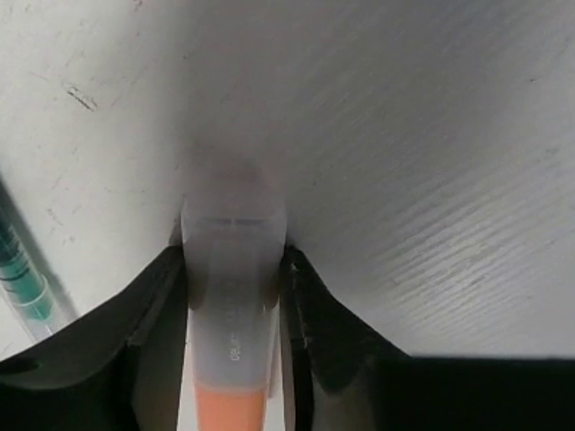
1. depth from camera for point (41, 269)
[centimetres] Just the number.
15.5
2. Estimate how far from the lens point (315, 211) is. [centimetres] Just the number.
13.6
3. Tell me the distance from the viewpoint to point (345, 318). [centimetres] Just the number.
9.7
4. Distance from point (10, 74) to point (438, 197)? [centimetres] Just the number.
9.5
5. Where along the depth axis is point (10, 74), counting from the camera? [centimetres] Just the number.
10.7
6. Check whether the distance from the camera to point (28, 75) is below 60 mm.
no
